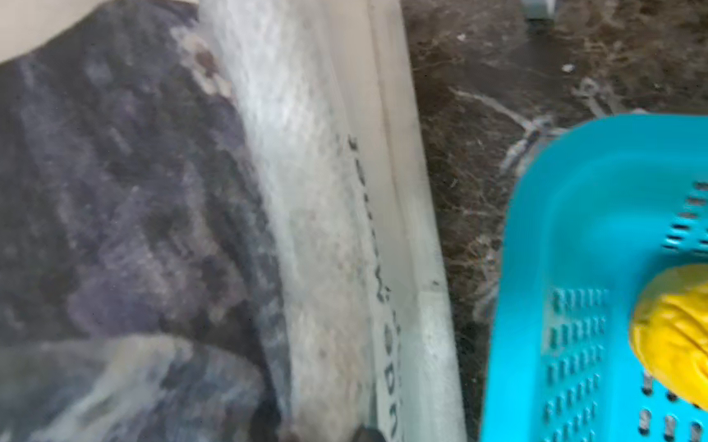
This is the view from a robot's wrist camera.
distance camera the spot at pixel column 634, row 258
About 23.3 cm

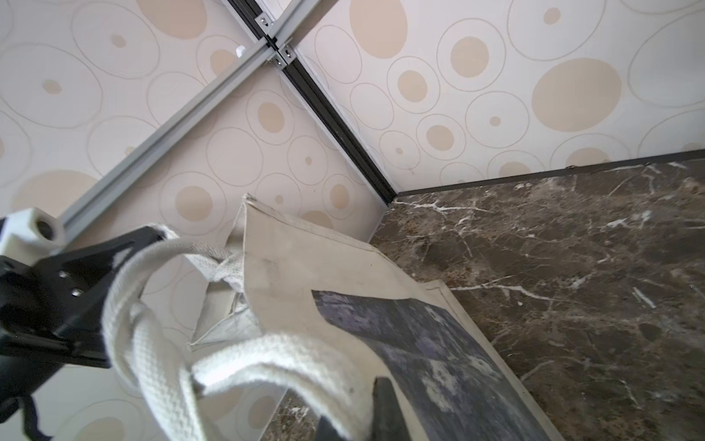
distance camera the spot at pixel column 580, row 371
About 28.4 cm

